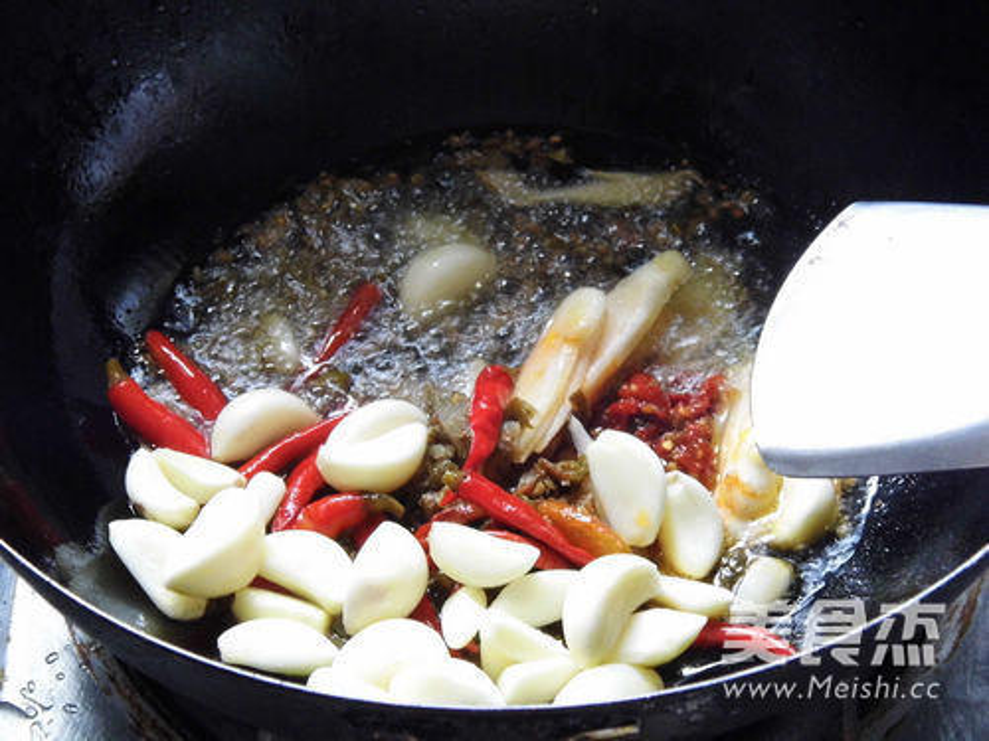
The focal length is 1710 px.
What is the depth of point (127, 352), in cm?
46.1
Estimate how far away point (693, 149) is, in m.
0.50
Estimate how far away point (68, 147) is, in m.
0.47
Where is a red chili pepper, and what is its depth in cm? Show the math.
Position in the image: (519, 516)
Edges: (463, 481), (592, 560)
Apparent size = sqrt((592 - 463)^2 + (560 - 481)^2) = 151 px
True size ≈ 3.6 cm
Distance from the camera = focal length * true size / apparent size = 1710 * 3.6 / 151 = 40.8 cm
